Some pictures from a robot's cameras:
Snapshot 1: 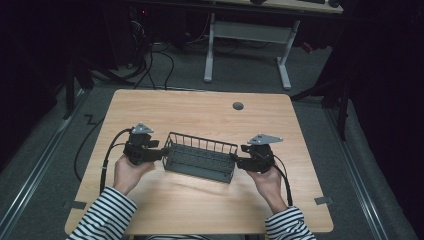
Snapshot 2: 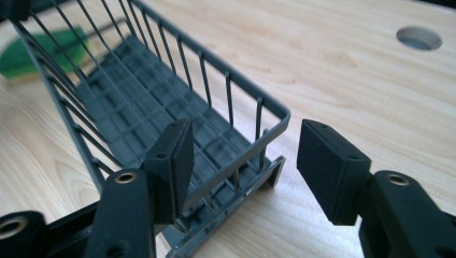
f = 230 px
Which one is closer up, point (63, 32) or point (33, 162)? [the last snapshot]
Point (33, 162).
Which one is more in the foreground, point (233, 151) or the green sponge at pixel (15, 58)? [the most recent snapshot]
Point (233, 151).
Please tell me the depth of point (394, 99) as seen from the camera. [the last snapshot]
Approximately 239 mm.
